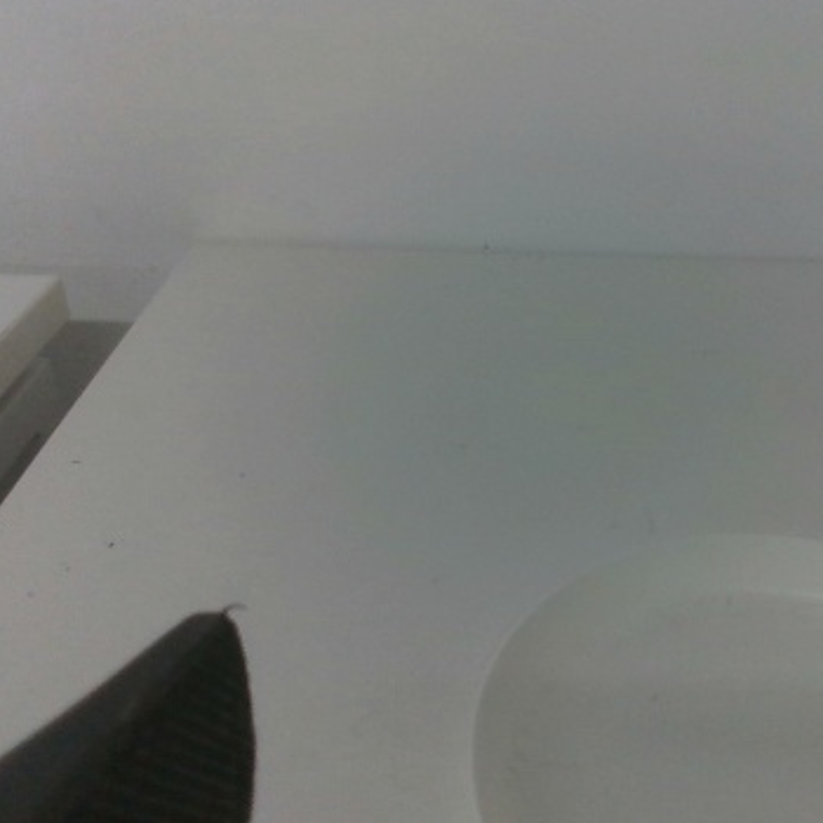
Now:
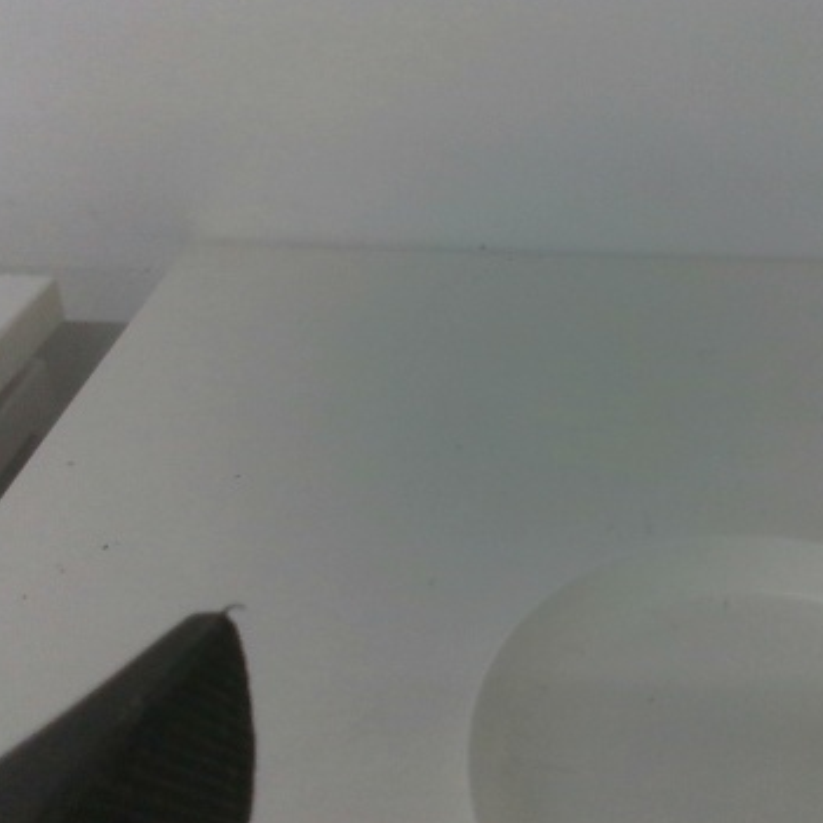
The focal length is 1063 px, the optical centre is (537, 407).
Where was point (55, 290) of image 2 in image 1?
[60, 289]
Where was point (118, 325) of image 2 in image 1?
[123, 325]
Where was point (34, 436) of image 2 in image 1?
[39, 435]
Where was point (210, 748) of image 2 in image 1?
on the gripper
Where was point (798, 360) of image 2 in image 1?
[803, 359]
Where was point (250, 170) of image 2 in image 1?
[255, 169]
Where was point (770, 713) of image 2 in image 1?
[774, 712]
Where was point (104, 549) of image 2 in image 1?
[109, 547]
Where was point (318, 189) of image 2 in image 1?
[323, 188]
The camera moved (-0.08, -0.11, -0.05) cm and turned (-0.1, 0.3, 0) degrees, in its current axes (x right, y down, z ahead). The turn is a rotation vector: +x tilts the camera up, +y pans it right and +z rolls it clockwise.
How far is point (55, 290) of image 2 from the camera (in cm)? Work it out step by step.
Same point in image 1: (60, 289)
Lens distortion: small
Corrected for the turn = (60, 289) rotated by (0.1, -0.3, 0) degrees = (53, 287)
Disparity in y = 287 - 290 = -3 px, too small to triangulate
Estimated depth ≈ 57.1 cm
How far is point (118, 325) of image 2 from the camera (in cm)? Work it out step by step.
Same point in image 1: (123, 325)
Lens distortion: small
Corrected for the turn = (123, 325) rotated by (0.1, -0.3, 0) degrees = (117, 323)
Disparity in y = 323 - 325 = -2 px, too small to triangulate
Estimated depth ≈ 64.2 cm
